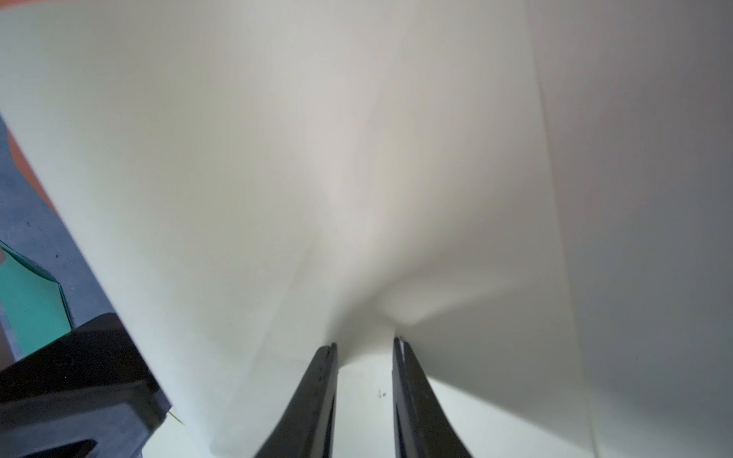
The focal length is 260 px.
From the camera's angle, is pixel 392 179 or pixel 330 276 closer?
pixel 392 179

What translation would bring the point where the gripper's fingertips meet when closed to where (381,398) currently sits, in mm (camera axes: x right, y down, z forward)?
(8, 18, 11)

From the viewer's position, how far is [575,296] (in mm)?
70

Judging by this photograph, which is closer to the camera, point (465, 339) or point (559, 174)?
point (559, 174)

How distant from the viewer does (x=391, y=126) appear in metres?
0.071

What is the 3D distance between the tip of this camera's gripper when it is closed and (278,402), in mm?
68

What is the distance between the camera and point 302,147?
0.260ft

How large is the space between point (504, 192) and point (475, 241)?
15mm

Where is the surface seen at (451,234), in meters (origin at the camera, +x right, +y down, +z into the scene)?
(0.028, 0.004, 0.078)

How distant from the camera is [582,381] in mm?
75

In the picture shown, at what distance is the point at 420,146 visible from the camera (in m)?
0.072

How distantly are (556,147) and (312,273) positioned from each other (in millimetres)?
84

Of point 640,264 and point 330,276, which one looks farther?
point 330,276

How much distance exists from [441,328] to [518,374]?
0.026 meters

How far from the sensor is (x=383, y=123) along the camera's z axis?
0.071 m

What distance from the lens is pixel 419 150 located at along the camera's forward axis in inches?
2.84

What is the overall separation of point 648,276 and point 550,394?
0.140ft

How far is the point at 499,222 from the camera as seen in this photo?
0.073 metres

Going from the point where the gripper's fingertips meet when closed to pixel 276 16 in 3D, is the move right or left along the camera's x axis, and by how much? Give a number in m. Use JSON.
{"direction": "left", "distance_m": 0.023}

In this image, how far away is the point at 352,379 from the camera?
11.0 cm

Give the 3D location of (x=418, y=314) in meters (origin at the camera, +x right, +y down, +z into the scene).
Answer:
(0.020, 0.030, 0.089)

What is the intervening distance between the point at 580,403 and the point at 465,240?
57 mm

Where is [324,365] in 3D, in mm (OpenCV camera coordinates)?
(-12, 45, 86)

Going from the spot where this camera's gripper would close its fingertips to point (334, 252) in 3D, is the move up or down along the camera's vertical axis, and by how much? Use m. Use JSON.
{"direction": "up", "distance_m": 0.040}
